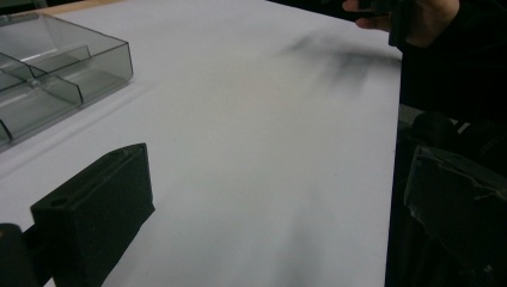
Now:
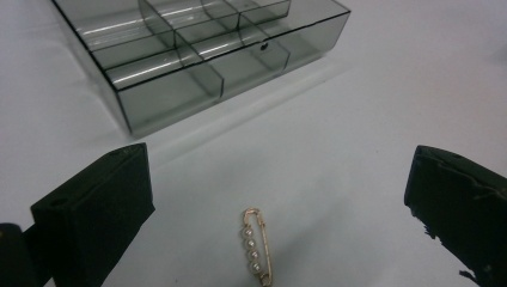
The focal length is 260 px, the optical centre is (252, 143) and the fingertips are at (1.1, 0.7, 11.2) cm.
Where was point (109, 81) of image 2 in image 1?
out of view
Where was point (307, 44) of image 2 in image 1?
[110, 75]
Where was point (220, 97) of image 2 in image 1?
[12, 139]
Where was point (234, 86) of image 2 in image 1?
[34, 126]
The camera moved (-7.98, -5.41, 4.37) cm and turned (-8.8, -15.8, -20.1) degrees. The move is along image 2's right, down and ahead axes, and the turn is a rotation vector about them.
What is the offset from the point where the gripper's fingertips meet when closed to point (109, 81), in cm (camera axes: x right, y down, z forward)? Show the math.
In image 1: out of view, so can't triangulate
Depth: about 11.9 cm
Right of the camera = (x - centre x) * depth / focal length = (109 - 252) * 11.9 / 260 = -6.5 cm
Down from the camera = (y - centre y) * depth / focal length = (81 - 143) * 11.9 / 260 = -2.8 cm
Offset = (right, down, depth) - fingertips = (-6.5, -2.8, 11.9) - (1.1, 0.7, 11.2) = (-7.6, -3.5, 0.7) cm
Would the fingertips close on that exact spot? no
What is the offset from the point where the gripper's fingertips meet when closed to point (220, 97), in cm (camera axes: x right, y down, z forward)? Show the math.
In image 1: (12, 139)
Lens distortion: small
Corrected for the turn = (12, 139) rotated by (8.8, 15.8, 20.1) degrees = (133, 44)
Disparity in x = 133 - 220 = -87 px
Pixels from centre = 133 - 252 = -119 px
Depth = (focal length * move right - pixels from centre * move ahead) / disparity = (260 * (-7.98) - (-119) * 4.37) / (-87) = (-2074.8 - (-520.03)) / (-87) = -1554.77 / (-87) = 17.9 cm
Right of the camera = (x - centre x) * depth / focal length = (220 - 252) * 17.9 / 260 = -2.2 cm
Down from the camera = (y - centre y) * depth / focal length = (97 - 143) * 17.9 / 260 = -3.2 cm
Offset = (right, down, depth) - fingertips = (-2.2, -3.2, 17.9) - (1.1, 0.7, 11.2) = (-3.3, -3.9, 6.7) cm
Would the fingertips close on that exact spot? no
